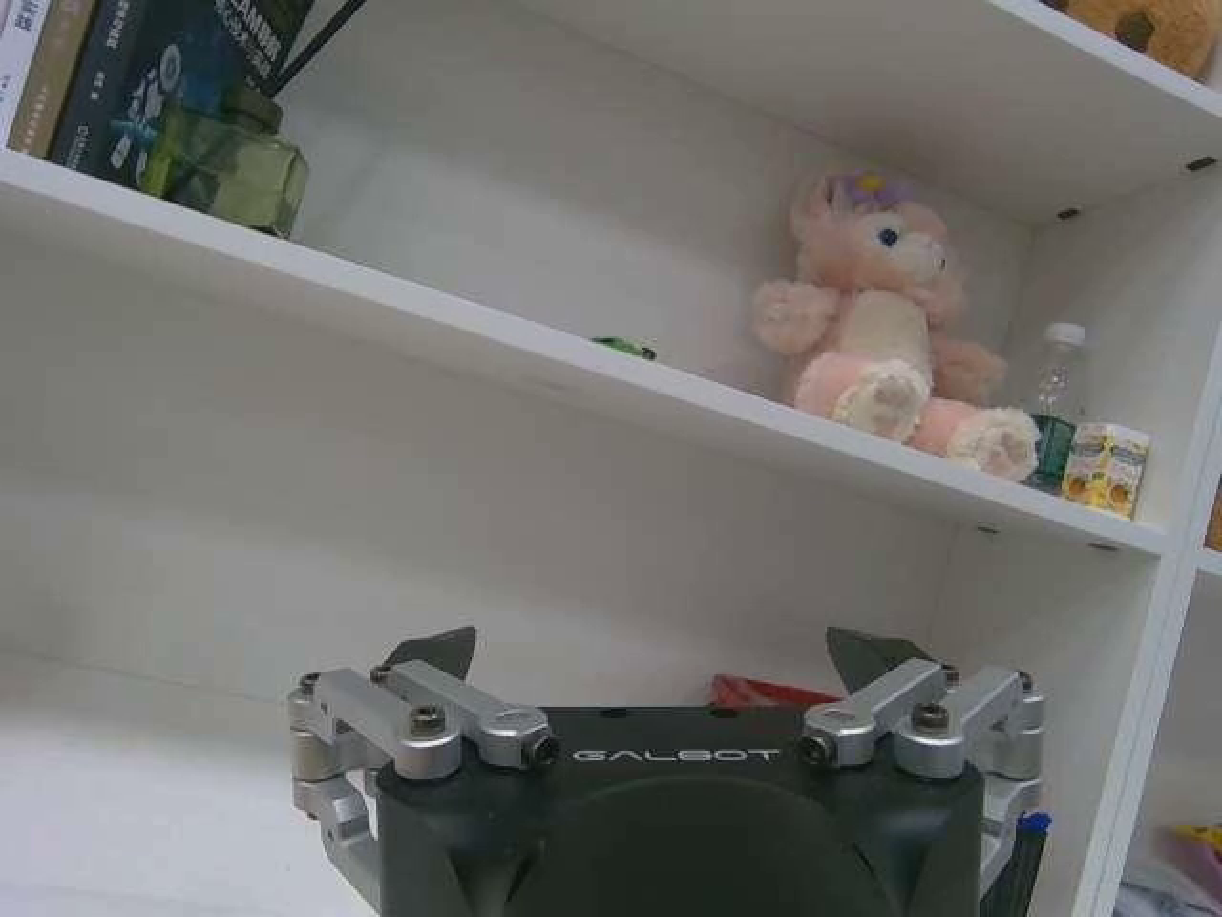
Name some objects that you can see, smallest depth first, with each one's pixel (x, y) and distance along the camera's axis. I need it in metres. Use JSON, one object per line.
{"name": "brown book", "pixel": [48, 85], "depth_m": 0.446}
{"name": "dark blue book", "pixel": [140, 58], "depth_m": 0.468}
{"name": "green glass bottle", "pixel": [235, 167], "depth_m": 0.527}
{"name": "yellow package", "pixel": [1106, 463], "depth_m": 0.614}
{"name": "pink plush toy", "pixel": [860, 329], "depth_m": 0.642}
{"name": "small green object", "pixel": [1054, 444], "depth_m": 0.666}
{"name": "clear plastic bottle", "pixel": [1056, 405], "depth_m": 0.681}

